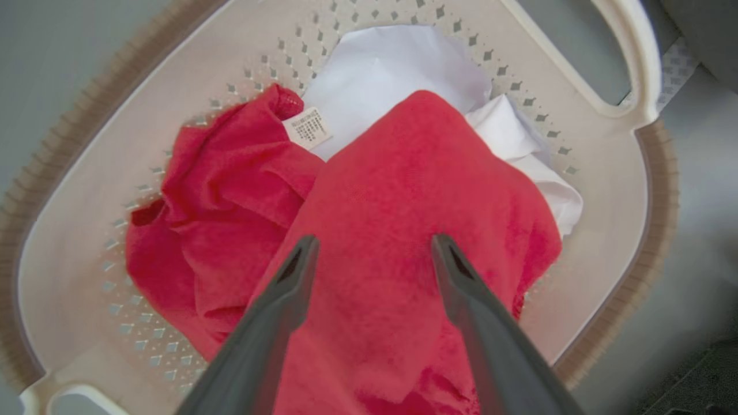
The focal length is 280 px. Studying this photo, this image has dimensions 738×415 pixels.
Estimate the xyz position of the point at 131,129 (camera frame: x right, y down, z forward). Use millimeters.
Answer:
(-124, -47, 143)

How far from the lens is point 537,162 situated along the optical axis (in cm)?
17.8

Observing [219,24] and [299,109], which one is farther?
[299,109]

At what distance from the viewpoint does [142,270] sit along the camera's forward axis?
18.3 centimetres

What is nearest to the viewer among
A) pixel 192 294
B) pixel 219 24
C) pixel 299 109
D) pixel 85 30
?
pixel 219 24

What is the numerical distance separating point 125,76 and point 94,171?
5.3 centimetres

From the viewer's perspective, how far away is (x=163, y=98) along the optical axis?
146 mm

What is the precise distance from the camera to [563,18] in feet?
0.92

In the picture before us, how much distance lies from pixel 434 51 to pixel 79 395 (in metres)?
0.28

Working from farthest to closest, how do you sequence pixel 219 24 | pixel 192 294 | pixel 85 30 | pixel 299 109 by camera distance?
1. pixel 85 30
2. pixel 299 109
3. pixel 192 294
4. pixel 219 24

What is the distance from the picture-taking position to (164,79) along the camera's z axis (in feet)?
0.46

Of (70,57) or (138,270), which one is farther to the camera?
(70,57)

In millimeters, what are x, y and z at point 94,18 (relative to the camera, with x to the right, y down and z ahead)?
(-263, -194, 251)

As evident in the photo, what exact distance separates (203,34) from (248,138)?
6.7cm

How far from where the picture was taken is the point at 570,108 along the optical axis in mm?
149

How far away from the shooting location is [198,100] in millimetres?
165

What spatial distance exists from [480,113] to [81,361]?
26.6 centimetres

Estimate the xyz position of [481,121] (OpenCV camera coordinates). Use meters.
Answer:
(0.072, -0.062, 0.177)

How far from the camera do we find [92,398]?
0.427 ft

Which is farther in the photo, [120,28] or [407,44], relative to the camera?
[120,28]

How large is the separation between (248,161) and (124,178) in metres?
0.07

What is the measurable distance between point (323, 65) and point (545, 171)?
17.7cm

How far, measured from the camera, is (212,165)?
0.604ft
